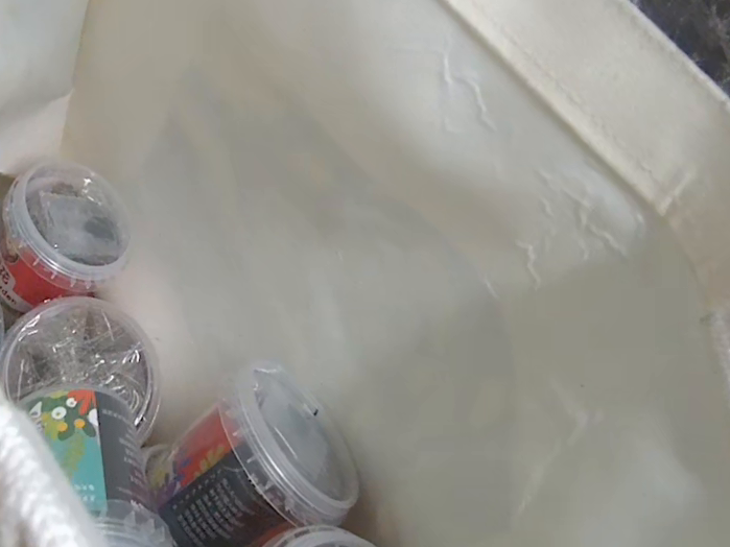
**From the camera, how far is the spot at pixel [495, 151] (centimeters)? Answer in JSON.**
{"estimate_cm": 21.8}

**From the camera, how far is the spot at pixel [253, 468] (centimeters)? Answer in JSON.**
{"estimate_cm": 26.5}

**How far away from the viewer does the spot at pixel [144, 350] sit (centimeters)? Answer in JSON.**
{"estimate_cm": 31.3}

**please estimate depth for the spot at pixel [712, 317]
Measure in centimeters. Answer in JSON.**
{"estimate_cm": 20.3}

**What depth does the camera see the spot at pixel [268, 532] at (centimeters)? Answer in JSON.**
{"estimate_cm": 26.9}

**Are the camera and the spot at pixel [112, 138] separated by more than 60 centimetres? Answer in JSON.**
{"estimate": false}

